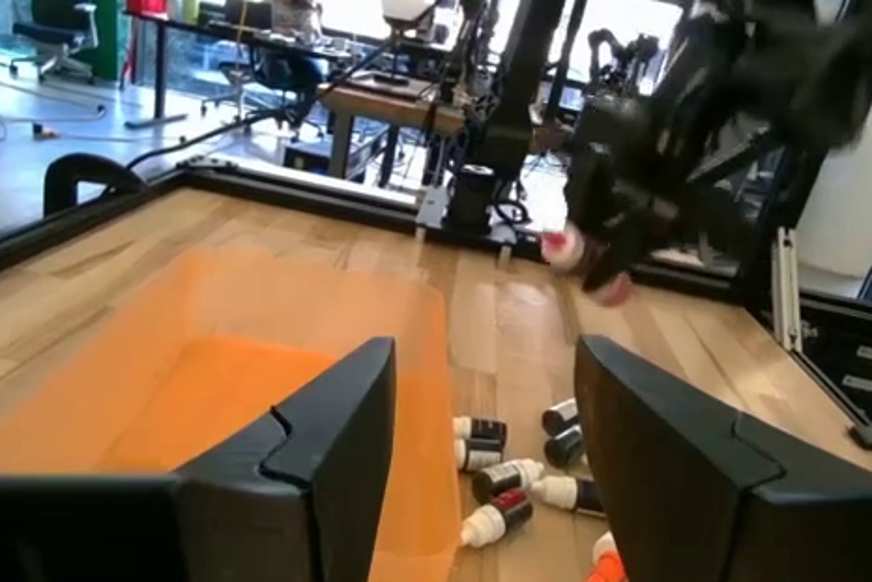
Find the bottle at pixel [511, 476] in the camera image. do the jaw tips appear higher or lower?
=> The jaw tips are higher in the camera image.
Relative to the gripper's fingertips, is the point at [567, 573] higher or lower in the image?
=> The point at [567, 573] is lower in the image.
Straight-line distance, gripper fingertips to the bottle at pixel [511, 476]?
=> 259 mm in a straight line.
